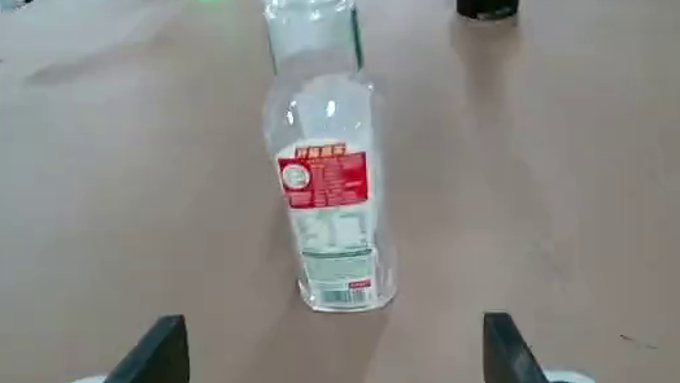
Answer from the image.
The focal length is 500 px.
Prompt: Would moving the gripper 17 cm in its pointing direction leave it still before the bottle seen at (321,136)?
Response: No.

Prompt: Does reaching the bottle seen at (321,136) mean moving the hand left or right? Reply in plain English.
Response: I'd say left.

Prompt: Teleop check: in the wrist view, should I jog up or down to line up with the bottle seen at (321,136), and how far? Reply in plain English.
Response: The bottle seen at (321,136) is 4.8 cm up.

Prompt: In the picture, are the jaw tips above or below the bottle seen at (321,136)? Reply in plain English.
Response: In the picture, the jaw tips are below the bottle seen at (321,136).

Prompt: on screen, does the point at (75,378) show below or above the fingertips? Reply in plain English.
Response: The point at (75,378) appears below the fingertips in the image.

